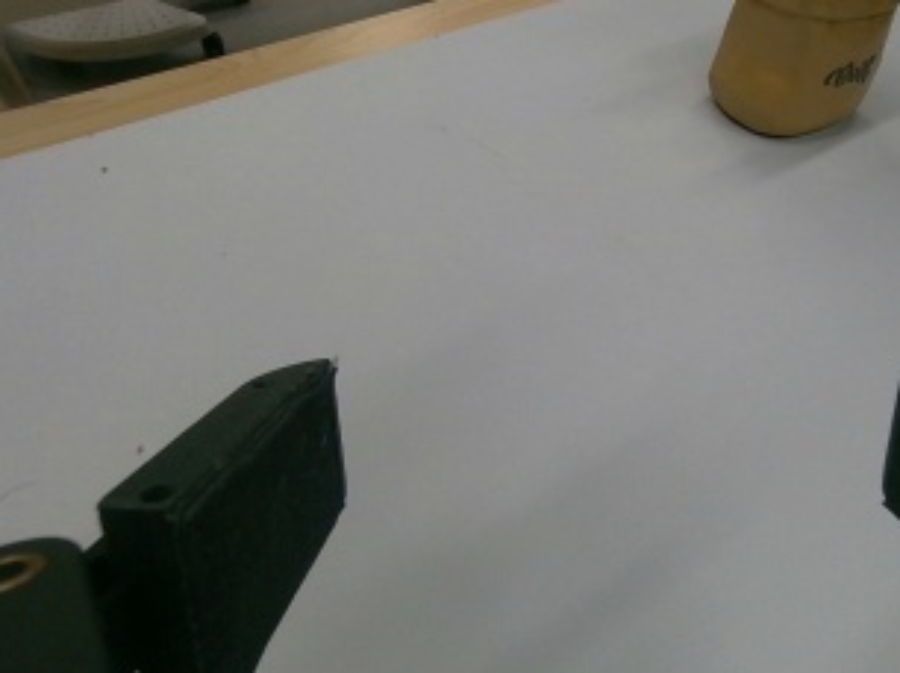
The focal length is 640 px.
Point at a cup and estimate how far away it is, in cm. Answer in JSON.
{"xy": [801, 69], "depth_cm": 30.3}
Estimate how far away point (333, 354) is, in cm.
23.6
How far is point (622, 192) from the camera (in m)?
0.30
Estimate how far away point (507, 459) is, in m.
0.21
